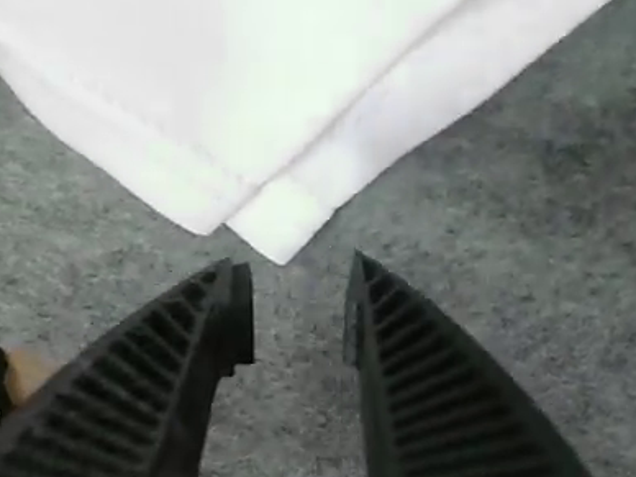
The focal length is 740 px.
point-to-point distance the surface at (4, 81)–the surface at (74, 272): 2 inches.
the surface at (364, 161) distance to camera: 6 inches.
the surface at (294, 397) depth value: 7 inches.
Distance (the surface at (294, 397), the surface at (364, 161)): 3 inches.
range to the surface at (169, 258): 6 inches.
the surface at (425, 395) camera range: 4 inches.
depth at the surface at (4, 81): 6 inches.
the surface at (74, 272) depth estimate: 7 inches.
